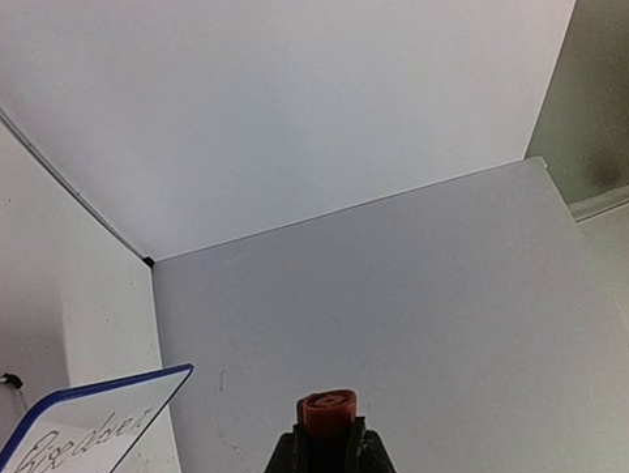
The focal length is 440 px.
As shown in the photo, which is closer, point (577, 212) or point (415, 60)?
point (415, 60)

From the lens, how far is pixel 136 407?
37.7 cm

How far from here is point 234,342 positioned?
89.5 cm

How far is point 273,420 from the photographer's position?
818 millimetres

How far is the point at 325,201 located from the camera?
3.144 ft

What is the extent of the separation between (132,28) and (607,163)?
1.363 metres

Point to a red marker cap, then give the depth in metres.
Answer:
(328, 410), 0.087 metres

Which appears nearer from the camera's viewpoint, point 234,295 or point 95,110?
point 95,110

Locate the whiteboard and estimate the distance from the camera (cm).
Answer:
(73, 448), 29.3 cm

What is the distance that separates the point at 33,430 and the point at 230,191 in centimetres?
66.3

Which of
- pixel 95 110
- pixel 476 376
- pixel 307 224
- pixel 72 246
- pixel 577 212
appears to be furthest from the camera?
pixel 577 212

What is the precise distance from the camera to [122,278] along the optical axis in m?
0.788

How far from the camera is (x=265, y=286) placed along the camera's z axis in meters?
0.944

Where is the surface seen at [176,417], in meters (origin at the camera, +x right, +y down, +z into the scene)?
(-0.280, 0.366, 0.824)

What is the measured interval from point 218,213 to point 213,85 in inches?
13.26

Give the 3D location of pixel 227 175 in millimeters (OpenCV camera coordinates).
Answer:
(-158, -110, 795)

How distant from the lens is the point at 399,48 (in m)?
0.629

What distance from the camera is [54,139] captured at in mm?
596

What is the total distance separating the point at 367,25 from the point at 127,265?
62.4cm
